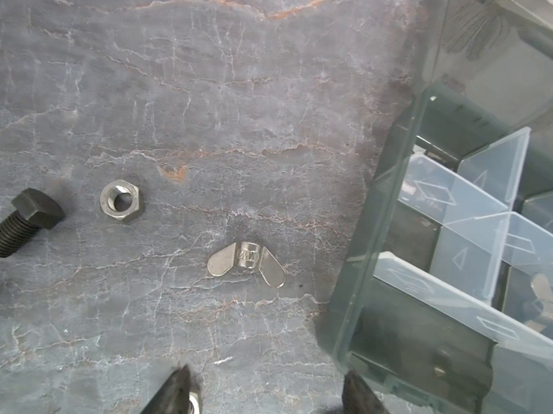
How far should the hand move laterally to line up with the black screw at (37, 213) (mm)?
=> Left: 133 mm.
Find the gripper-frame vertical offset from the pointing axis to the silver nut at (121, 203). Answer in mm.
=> Up: 22 mm.
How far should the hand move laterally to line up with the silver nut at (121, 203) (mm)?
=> Left: 98 mm.
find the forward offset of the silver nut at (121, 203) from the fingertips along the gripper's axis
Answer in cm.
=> 11.1 cm.
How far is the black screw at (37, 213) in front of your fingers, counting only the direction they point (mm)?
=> 84 mm.
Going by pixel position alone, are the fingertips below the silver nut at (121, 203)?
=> Yes.
